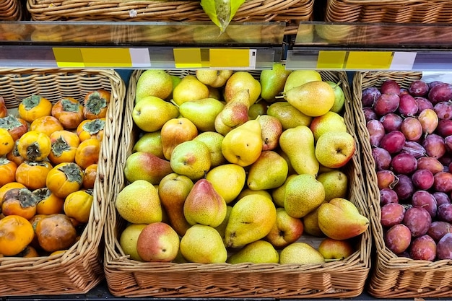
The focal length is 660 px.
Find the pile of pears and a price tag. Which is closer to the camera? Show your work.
Pile of pears: pixel (239, 169), depth ≈ 107.8 cm
Price tag: pixel (106, 57), depth ≈ 94.7 cm
Depths: 94.7 < 107.8
Answer: price tag
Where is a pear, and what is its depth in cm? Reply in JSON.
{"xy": [175, 199], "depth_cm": 103.7}
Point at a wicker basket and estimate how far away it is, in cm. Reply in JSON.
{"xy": [234, 274], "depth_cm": 99.1}
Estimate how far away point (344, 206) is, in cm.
102.2
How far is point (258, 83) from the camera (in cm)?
119.5
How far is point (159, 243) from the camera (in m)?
0.981
